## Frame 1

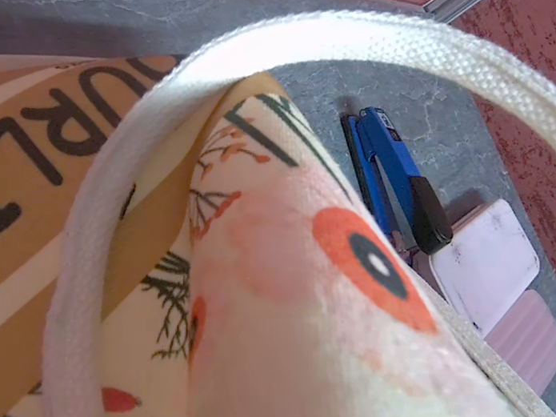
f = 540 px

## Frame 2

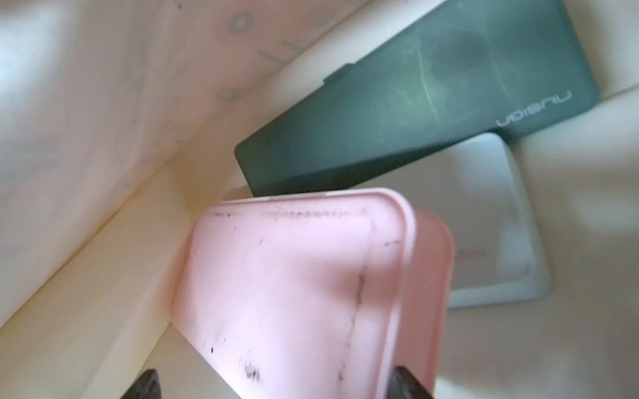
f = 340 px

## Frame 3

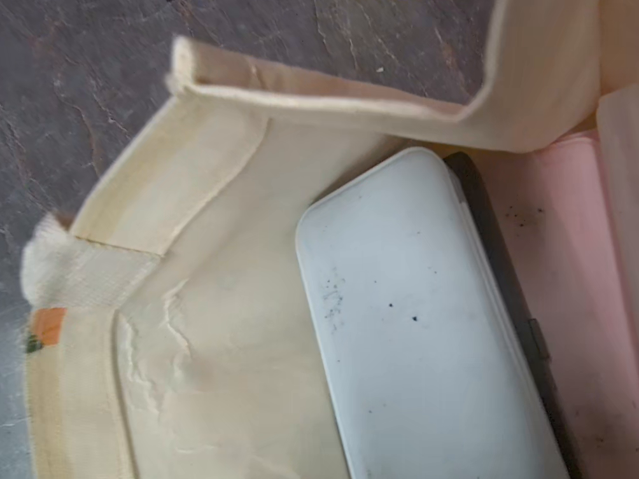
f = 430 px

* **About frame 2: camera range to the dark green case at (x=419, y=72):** 18 cm
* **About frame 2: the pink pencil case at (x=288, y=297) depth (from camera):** 14 cm
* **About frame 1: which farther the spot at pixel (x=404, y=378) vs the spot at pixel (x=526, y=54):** The spot at pixel (x=526, y=54)
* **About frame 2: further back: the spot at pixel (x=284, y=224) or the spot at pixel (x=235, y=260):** The spot at pixel (x=235, y=260)
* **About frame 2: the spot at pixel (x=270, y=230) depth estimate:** 17 cm
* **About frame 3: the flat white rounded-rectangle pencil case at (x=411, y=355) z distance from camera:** 17 cm
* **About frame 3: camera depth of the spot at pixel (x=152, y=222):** 14 cm
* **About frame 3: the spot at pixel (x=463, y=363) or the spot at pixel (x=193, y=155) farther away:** The spot at pixel (x=463, y=363)
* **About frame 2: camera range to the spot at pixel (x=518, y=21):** 15 cm
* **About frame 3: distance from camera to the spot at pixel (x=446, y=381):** 17 cm
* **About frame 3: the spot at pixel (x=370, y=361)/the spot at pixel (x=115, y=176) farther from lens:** The spot at pixel (x=370, y=361)
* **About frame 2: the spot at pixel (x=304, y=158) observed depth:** 22 cm
